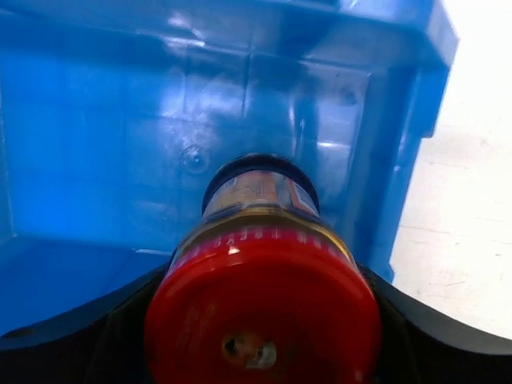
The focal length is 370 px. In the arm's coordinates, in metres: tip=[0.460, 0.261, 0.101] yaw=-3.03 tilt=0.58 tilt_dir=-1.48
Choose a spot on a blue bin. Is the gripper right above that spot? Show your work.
Blue bin: pixel (117, 101)
Spot straight below the gripper: (264, 269)
Offset right in the image ≈ -0.084 m
Offset up in the image ≈ 0.067 m
Image right, in the arm's axes = (cos(yaw), sin(yaw)) = (cos(-3.03), sin(-3.03)) = (-0.994, -0.111)
Image up, in the arm's axes = (-sin(yaw), cos(yaw)) = (0.111, -0.994)
Move = offset right * image right + offset up * image up = -0.084 * (-0.994, -0.111) + 0.067 * (0.111, -0.994) = (0.091, -0.057) m
Target = tip + move = (0.460, 0.261) + (0.091, -0.057) = (0.551, 0.204) m
Distance to move = sqrt(0.091^2 + (-0.057)^2) = 0.107 m
Lined up (within 0.02 m)? 0.107 >= 0.02, so no
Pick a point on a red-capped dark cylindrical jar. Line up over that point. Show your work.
Red-capped dark cylindrical jar: pixel (264, 324)
Spot straight below the gripper: (264, 269)
Offset right in the image ≈ 0.001 m
Offset up in the image ≈ 0.009 m, after correcting for the viewing angle (in raw pixels, the point is below the landing spot)
Image right, in the arm's axes = (cos(yaw), sin(yaw)) = (cos(-3.03), sin(-3.03)) = (-0.994, -0.111)
Image up, in the arm's axes = (-sin(yaw), cos(yaw)) = (0.111, -0.994)
Move = offset right * image right + offset up * image up = 0.001 * (-0.994, -0.111) + 0.009 * (0.111, -0.994) = (0.000, -0.009) m
Target = tip + move = (0.460, 0.261) + (0.000, -0.009) = (0.460, 0.252) m
Distance to move = sqrt(0.000^2 + (-0.009)^2) = 0.009 m
Already lined up (within 0.02 m)? 0.009 < 0.02, so yes
